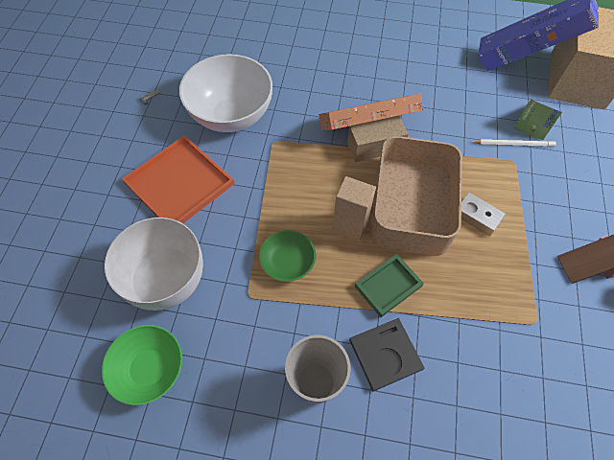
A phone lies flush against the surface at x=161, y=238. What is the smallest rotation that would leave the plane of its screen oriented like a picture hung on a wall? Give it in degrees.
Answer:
21
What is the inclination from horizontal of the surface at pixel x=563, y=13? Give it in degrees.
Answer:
43
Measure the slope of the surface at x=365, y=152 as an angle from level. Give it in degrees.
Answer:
90
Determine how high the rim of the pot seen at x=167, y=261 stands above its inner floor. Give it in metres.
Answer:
0.061
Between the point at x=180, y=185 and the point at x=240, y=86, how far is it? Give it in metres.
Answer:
0.211
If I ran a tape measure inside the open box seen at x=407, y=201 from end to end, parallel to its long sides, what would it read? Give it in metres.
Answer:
0.154
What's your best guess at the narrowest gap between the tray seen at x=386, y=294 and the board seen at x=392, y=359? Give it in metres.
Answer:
0.010
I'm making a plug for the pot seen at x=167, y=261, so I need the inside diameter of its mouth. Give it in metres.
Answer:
0.117
